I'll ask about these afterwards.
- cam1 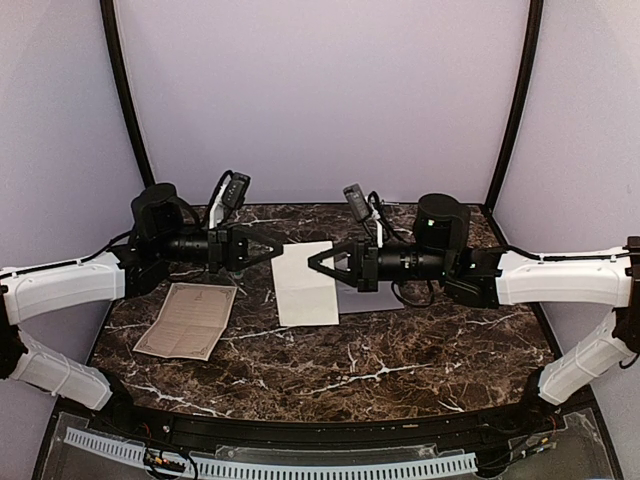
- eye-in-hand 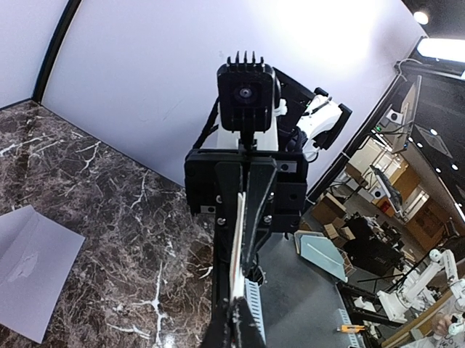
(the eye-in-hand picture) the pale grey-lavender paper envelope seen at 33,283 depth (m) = 0.267
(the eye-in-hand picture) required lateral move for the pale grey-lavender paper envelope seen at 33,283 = left
